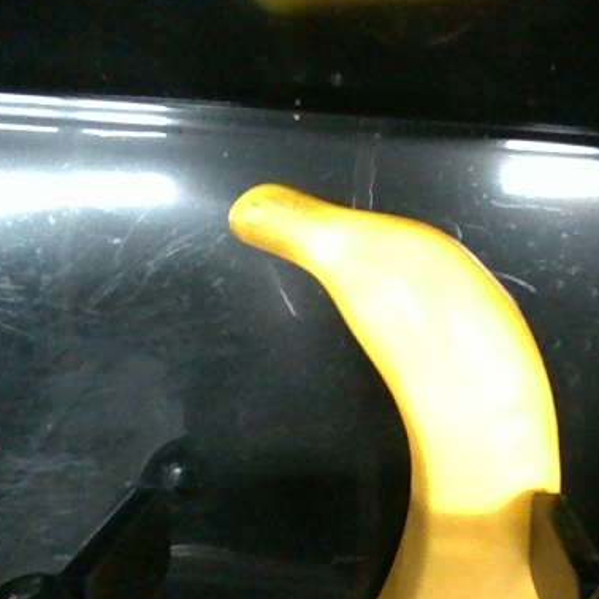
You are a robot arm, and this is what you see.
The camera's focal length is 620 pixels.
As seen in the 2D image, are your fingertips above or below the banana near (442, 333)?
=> below
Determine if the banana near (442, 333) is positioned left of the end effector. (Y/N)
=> N
